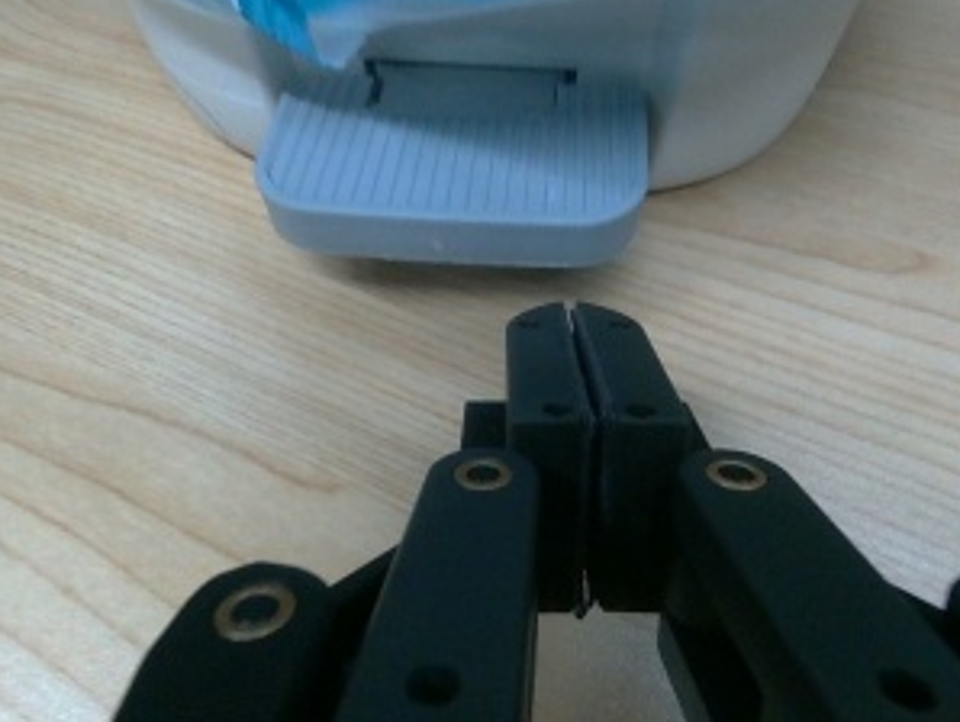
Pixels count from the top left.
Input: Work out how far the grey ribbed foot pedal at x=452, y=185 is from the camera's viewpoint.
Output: 11.7 centimeters
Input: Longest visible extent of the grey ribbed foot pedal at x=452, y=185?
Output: 6.6 centimeters
